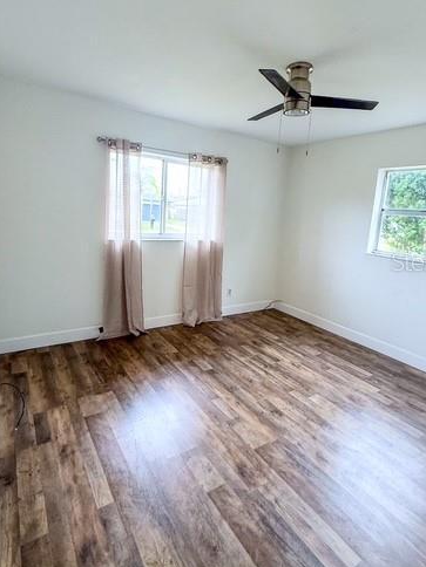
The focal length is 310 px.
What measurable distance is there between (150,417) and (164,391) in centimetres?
32

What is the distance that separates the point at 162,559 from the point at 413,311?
9.98ft

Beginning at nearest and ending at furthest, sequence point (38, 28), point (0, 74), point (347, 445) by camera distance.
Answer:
point (38, 28)
point (347, 445)
point (0, 74)

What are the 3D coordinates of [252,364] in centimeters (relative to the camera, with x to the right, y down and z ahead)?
(40, 79, 311)

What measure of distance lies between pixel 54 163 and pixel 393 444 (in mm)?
3586

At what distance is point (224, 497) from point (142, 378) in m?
1.29

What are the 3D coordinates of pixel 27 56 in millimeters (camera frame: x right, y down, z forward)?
(-1306, -1609, 2099)

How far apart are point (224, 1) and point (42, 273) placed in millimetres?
2696

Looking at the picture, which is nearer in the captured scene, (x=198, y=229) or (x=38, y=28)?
(x=38, y=28)

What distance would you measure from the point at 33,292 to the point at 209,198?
2.16m

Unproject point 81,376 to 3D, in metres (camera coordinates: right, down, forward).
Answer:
(-1.12, 0.78, 2.74)

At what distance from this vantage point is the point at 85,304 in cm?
333

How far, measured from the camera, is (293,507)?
166cm

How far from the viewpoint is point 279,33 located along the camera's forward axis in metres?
1.59

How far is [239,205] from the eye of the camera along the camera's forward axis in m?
4.15

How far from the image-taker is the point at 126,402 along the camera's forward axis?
2437 mm

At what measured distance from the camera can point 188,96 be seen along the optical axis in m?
2.62

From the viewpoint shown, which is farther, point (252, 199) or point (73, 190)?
point (252, 199)

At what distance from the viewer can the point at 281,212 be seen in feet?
15.0

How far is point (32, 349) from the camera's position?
3.12 meters

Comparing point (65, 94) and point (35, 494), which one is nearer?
point (35, 494)

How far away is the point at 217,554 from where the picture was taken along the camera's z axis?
4.68 ft

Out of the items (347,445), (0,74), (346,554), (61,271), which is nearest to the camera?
(346,554)
